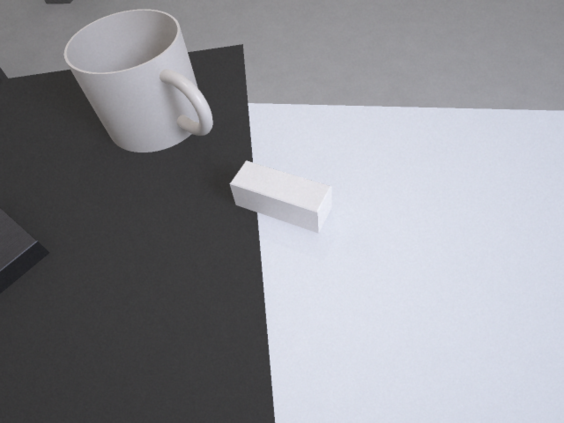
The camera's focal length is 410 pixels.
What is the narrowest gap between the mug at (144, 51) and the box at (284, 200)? Around 4 cm
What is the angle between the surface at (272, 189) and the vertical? Around 90 deg
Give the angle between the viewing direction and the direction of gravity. Around 37 deg
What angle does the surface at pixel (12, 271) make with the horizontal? Around 90 deg
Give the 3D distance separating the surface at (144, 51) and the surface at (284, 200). Around 20 cm
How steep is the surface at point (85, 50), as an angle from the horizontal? Around 90 deg
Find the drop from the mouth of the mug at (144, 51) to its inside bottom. Around 7 cm
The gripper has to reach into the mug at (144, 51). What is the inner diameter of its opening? Around 8 cm
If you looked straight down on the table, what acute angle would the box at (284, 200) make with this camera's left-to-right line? Around 26 deg
